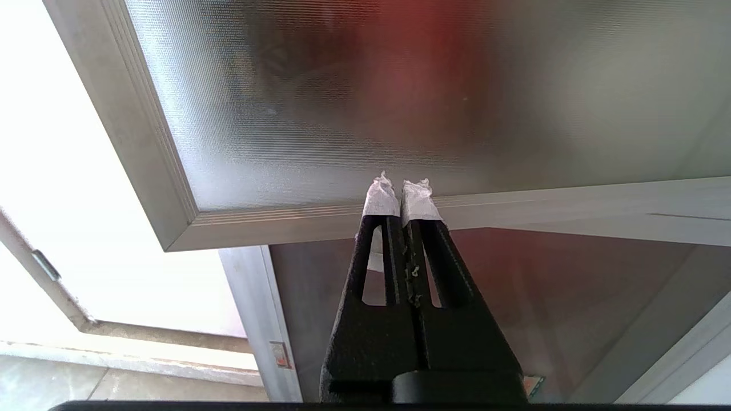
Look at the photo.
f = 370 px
Prompt: Are the camera and the spot at column 181, row 279 separated by more than 200 cm? Format: JSON
Response: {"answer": false}

Prompt: Are the camera and the spot at column 51, row 162 separated by more than 130 cm? Format: JSON
Response: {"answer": false}

Prompt: Are the camera and the spot at column 120, row 311 separated by more than 40 cm? Format: JSON
Response: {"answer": true}

